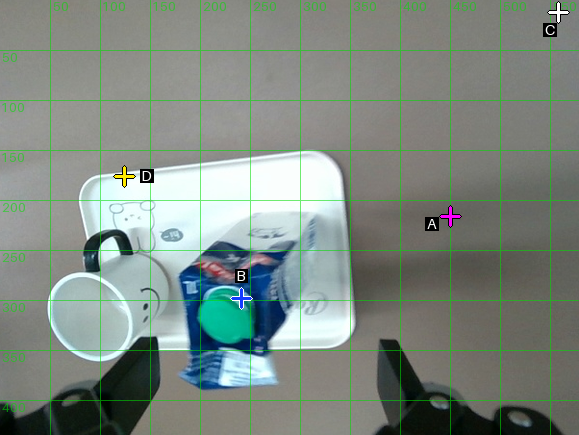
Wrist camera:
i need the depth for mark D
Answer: 43.2 cm.
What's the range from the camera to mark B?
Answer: 22.4 cm.
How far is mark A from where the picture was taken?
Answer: 37.6 cm.
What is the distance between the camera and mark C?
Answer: 32.2 cm.
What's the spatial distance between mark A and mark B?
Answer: 25.1 cm.
